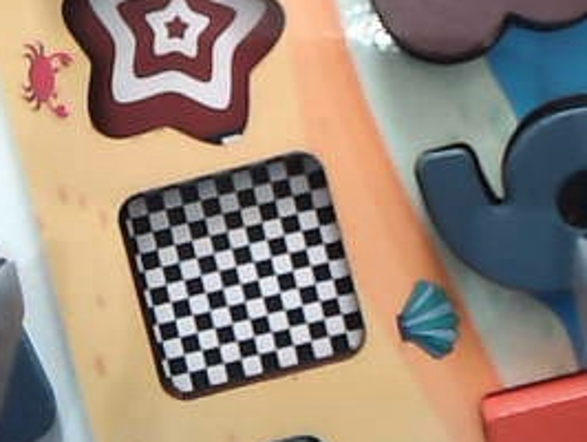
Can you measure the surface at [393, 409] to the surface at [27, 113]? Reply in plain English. It's about 7.4 centimetres.
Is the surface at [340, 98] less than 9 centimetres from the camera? nope
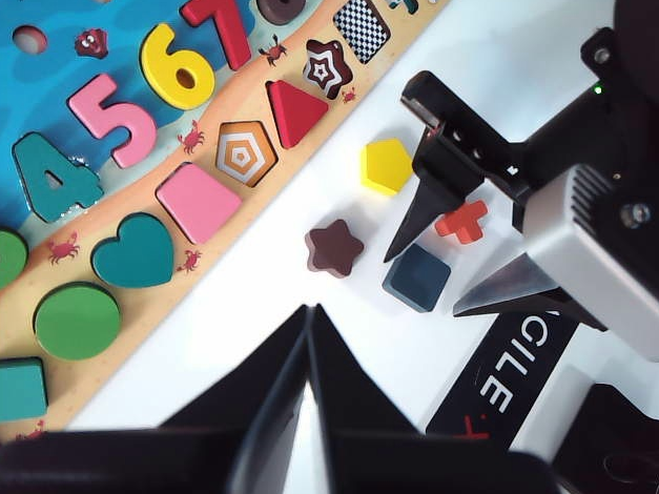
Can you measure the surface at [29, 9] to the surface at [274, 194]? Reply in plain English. It's about 13.8 centimetres.
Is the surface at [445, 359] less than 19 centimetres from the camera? nope
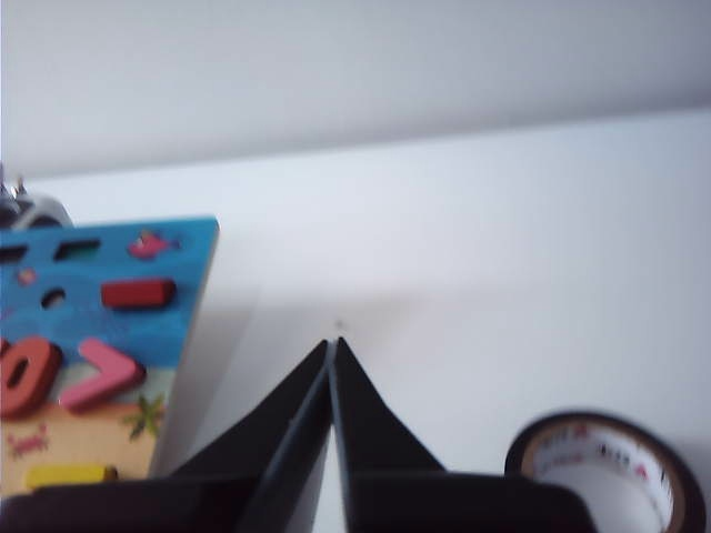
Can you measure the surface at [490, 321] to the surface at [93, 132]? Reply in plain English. It's about 50.0 centimetres.
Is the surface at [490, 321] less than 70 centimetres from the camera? yep
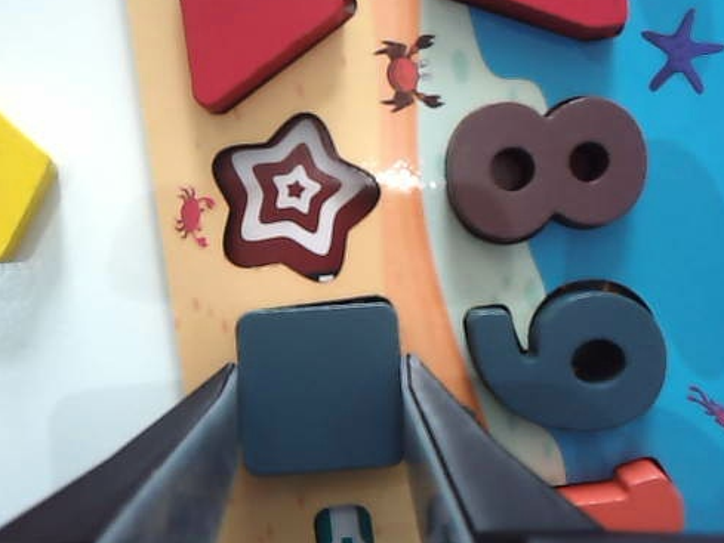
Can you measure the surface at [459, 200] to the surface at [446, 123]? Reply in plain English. It's about 1.7 centimetres.
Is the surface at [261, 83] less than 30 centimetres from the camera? yep
